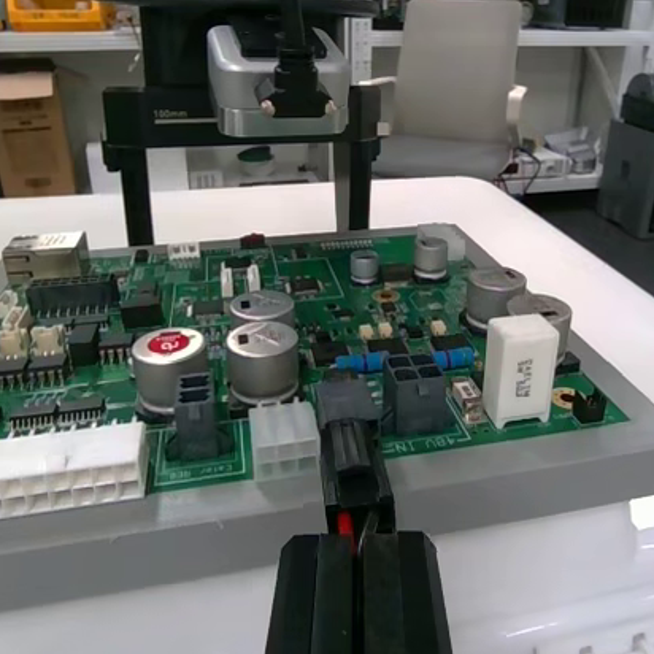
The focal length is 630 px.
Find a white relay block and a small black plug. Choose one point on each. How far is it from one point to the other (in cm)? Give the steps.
White relay block: at (521, 367), depth ≈ 14.1 cm
Small black plug: at (351, 472), depth ≈ 11.8 cm
Offset in the image plane ≈ 4.1 cm
Depth offset = 14.1 − 11.8 = 2.3 cm
Straight-line distance = √(offset in the image plane² + depth offset²) = √(4.1² + 2.3²) = 4.7 cm
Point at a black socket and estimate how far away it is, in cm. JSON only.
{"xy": [345, 396], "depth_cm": 13.9}
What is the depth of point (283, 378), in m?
0.15
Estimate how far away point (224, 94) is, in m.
0.19
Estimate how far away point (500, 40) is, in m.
2.20
